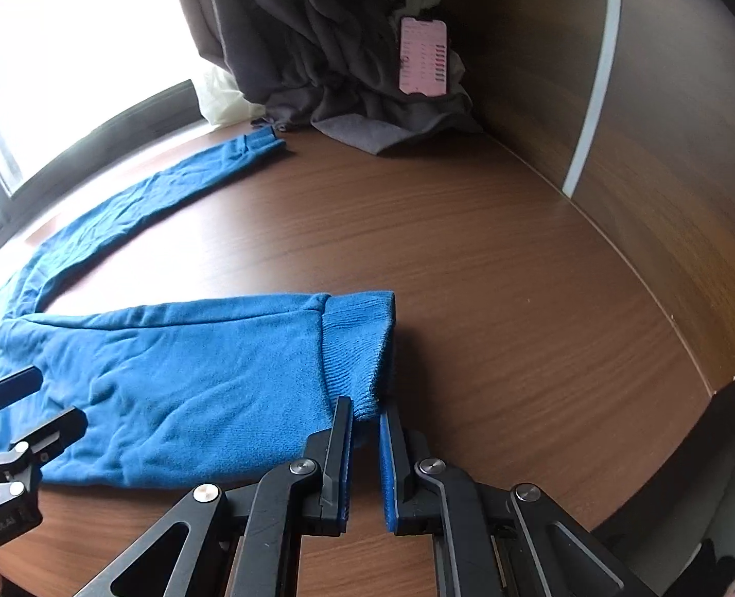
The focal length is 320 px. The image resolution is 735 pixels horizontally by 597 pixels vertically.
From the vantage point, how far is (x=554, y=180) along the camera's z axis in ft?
0.960

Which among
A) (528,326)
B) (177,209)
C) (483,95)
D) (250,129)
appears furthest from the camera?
(250,129)

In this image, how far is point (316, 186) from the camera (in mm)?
297

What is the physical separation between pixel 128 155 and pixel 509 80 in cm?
70.0

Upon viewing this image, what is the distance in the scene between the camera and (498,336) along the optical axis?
19.2 cm

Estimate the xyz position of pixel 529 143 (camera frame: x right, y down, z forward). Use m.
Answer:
(0.192, -0.187, 0.307)

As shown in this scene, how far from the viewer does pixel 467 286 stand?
0.216 metres

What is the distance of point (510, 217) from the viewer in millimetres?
261

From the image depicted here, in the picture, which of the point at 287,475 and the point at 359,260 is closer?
the point at 287,475

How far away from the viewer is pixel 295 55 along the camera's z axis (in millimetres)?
318

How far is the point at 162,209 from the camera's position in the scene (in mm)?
292

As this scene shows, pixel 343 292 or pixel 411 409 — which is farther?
pixel 343 292

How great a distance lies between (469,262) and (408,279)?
0.168 feet

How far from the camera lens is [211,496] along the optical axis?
61mm

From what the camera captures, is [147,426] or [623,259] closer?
[147,426]

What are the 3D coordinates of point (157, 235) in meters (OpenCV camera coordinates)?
(-0.220, -0.070, 0.274)

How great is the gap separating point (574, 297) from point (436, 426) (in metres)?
0.151

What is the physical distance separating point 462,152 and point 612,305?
0.778 ft

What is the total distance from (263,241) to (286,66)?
0.936 ft

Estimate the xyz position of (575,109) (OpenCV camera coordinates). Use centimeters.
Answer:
(20.7, -19.3, 22.2)

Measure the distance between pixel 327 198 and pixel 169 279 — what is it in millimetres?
161

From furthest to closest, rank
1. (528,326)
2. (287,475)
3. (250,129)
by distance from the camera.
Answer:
(250,129) > (528,326) > (287,475)

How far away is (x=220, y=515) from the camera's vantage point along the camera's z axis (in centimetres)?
5.8
